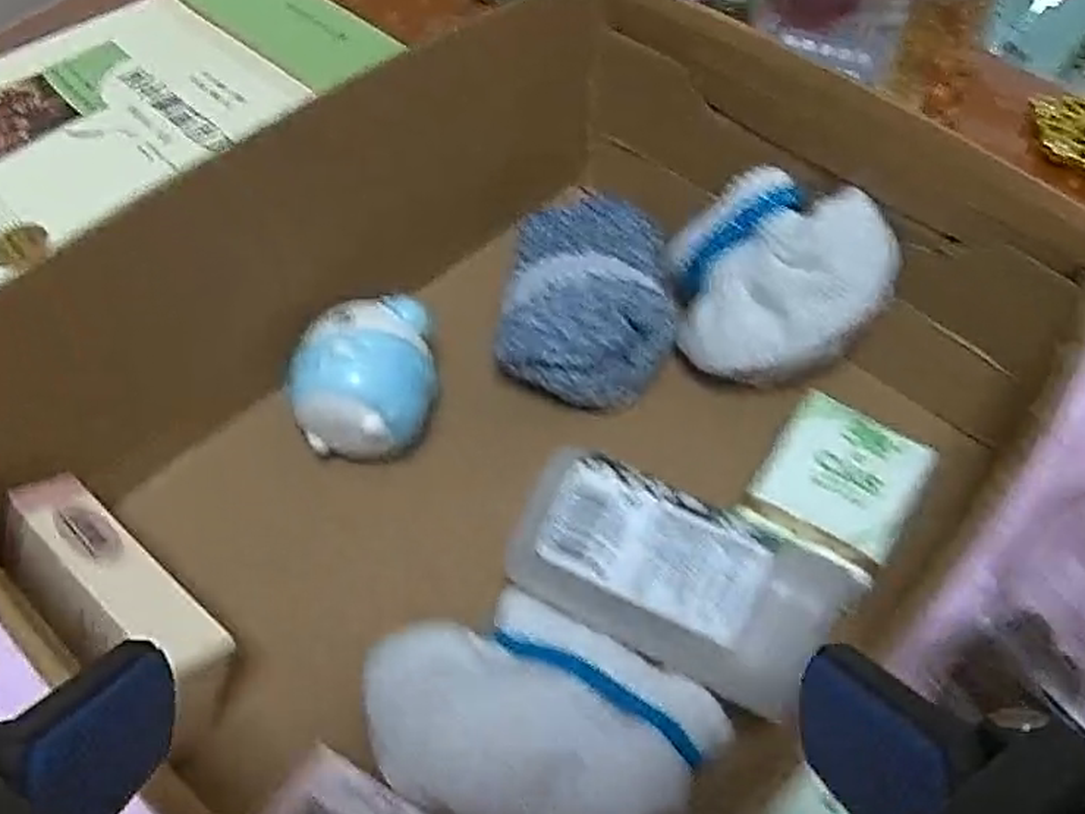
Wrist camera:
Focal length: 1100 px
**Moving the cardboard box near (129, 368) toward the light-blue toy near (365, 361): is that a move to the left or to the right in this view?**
Right.

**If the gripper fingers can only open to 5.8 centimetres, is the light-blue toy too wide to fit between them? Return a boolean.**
False

